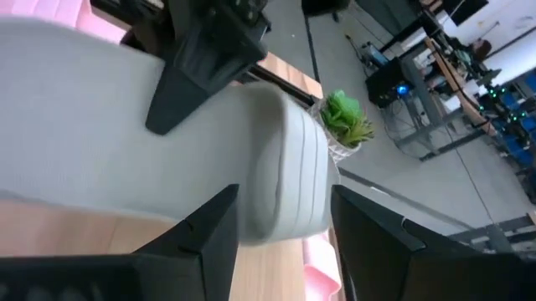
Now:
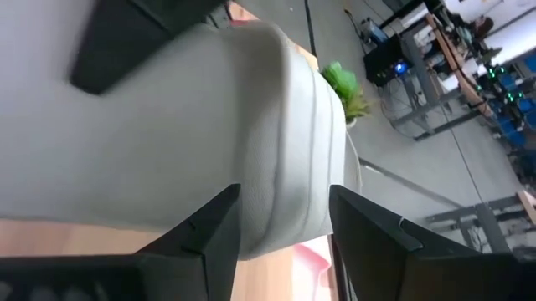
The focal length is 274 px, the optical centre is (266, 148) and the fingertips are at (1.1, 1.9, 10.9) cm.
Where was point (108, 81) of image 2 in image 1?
[169, 126]
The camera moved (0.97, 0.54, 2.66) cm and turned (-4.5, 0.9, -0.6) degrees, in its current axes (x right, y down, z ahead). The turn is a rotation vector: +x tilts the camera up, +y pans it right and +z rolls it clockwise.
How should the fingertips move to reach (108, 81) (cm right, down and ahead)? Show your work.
In image 1: (169, 126)
Lens distortion: small
Without the rotation = (169, 126) rotated by (4.5, -0.9, 0.6) degrees = (164, 103)
Disparity in x = 164 - 108 = 56 px
Pixels from centre = 164 - 266 = -102 px
Depth = (focal length * move right - pixels from centre * move ahead) / disparity = (274 * 0.97 - (-102) * 2.66) / 56 = (265.78 - (-271.32)) / 56 = 537.1 / 56 = 9.6 cm
Right of the camera = (x - centre x) * depth / focal length = (108 - 266) * 9.6 / 274 = -5.5 cm
Down from the camera = (y - centre y) * depth / focal length = (81 - 148) * 9.6 / 274 = -2.3 cm
From the fingertips = (right, down, depth) - fingertips = (-5.5, -2.3, 9.6) - (1.1, 1.9, 10.9) = (-6.6, -4.2, -1.3) cm
Between the fingers? no
